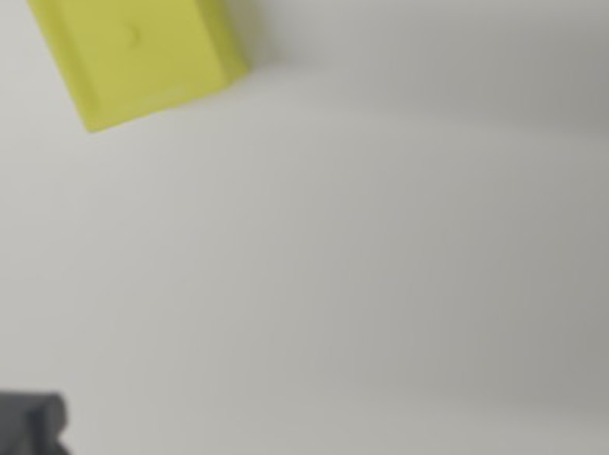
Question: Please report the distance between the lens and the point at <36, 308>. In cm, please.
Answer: About 37.3 cm.

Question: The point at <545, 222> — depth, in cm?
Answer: About 34.1 cm.

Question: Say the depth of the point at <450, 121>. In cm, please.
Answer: About 33.4 cm.

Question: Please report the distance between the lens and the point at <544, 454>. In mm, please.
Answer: About 371 mm.

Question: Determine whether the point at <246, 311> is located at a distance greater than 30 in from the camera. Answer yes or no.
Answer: No.

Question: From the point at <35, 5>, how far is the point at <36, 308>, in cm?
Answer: About 14.6 cm.

